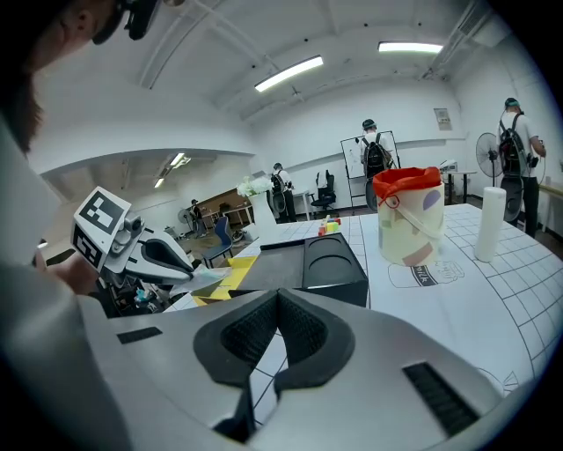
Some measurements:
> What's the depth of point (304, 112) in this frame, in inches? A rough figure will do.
I'd say 112 in.
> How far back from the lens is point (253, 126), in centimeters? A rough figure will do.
Point (253, 126) sits about 349 cm away.
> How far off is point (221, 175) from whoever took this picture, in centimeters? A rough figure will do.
That's 439 cm.
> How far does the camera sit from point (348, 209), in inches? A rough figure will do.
Depth: 126 in.
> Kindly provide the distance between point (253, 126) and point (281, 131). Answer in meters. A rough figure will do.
Around 0.95 m.
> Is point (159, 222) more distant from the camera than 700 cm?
No
